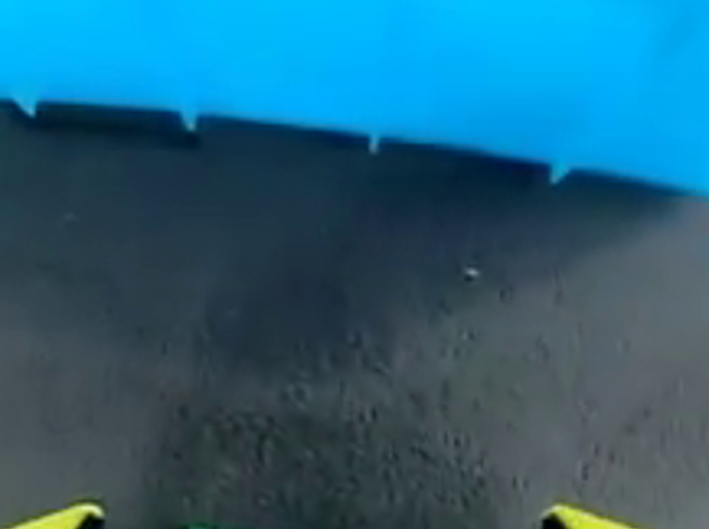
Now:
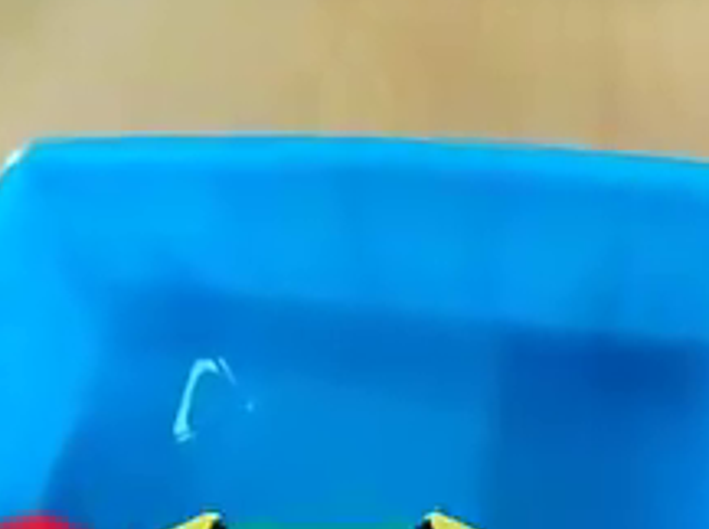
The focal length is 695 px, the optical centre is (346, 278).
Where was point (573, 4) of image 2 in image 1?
out of view
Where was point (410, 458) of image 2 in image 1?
out of view
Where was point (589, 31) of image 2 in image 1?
out of view
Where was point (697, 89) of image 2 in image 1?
out of view
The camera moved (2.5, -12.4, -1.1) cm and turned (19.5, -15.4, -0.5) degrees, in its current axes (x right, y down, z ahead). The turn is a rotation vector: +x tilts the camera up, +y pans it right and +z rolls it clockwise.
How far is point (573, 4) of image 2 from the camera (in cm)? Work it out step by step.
Same point in image 1: out of view, so can't triangulate
Depth by eye ≈ 130.6 cm
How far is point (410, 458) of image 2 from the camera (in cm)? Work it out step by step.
Same point in image 1: out of view, so can't triangulate
Depth by eye ≈ 19.0 cm
